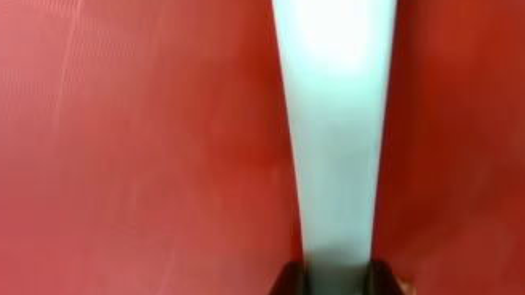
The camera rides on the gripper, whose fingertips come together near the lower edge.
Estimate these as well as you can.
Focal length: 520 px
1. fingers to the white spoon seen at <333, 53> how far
4.4 cm.
